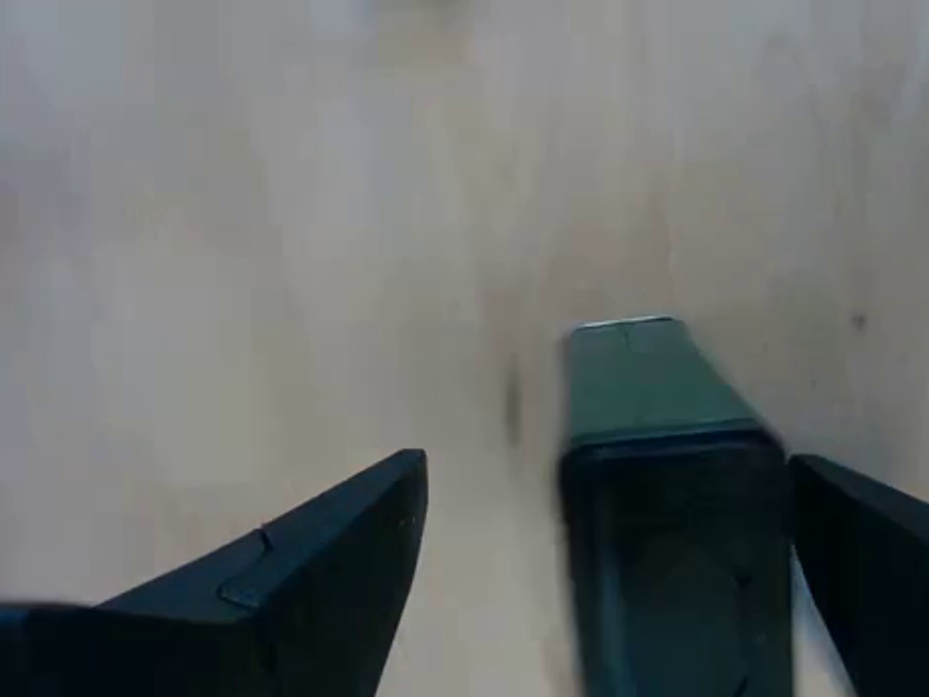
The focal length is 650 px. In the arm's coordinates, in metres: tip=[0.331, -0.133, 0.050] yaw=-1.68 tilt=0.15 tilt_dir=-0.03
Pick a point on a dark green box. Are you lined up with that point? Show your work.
Dark green box: pixel (669, 521)
Where the gripper would land: (604, 479)
Error right in the picture ≈ 0.007 m
Error up in the picture ≈ 0.004 m
Picture right, in the arm's axes = (cos(yaw), sin(yaw)) = (cos(-1.68), sin(-1.68)) = (-0.109, -0.994)
Picture up, in the arm's axes = (-sin(yaw), cos(yaw)) = (0.994, -0.109)
Move = error right × picture right + error up × picture up = 0.007 × (-0.109, -0.994) + 0.004 × (0.994, -0.109) = (0.003, -0.007) m
Goal = tip + move = (0.331, -0.133) + (0.003, -0.007) = (0.334, -0.140) m
Length of the move = √(0.003² + (-0.007)²) = 0.008 m
Lined up (within 0.02 m)? 0.008 < 0.02, so yes
